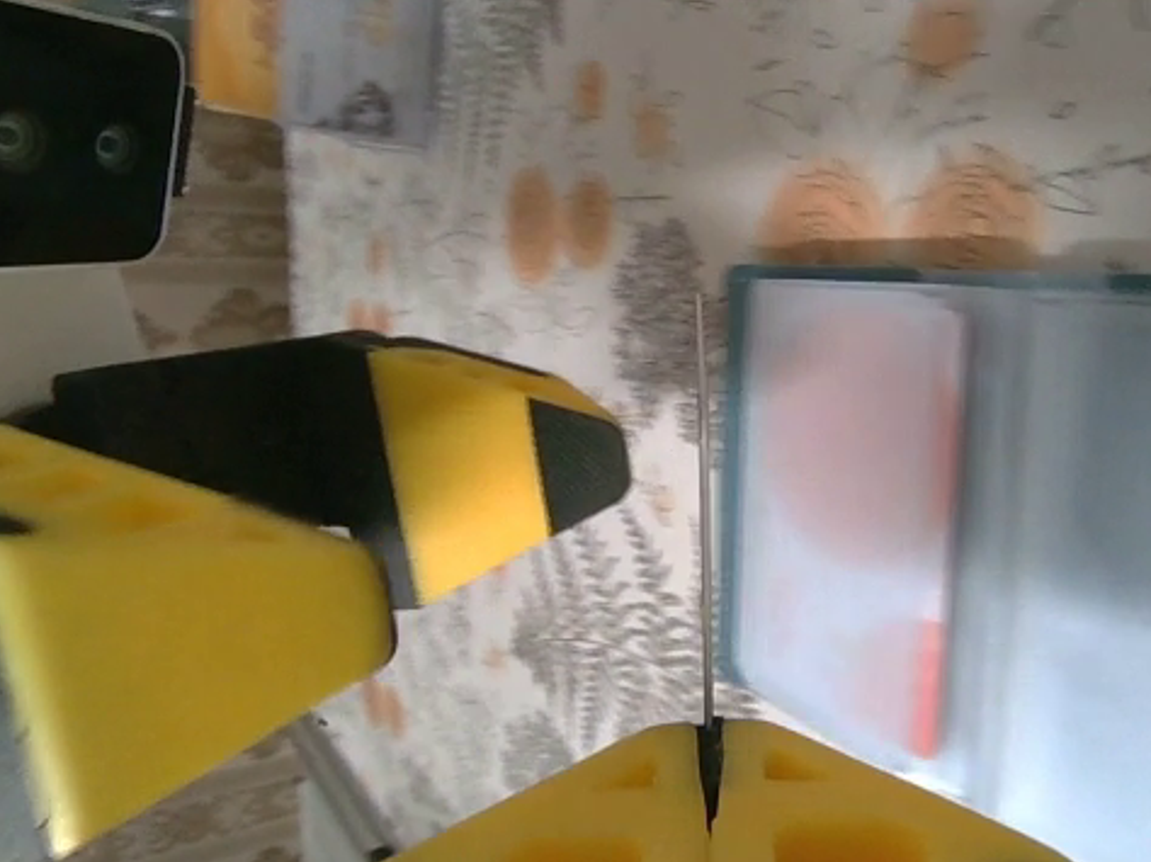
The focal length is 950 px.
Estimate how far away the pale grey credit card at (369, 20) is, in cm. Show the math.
Actual span ≈ 5.9 cm
Edge pixels: (285, 14), (437, 25)
Span in the image = √((437 - 285)² + (25 - 14)²) = 152 px
Distance = focal length · actual span / span in the image = 950 · 5.9 / 152 = 36.9 cm
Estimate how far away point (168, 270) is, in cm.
63.4
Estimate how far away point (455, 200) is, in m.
0.384
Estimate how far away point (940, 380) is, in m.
0.176
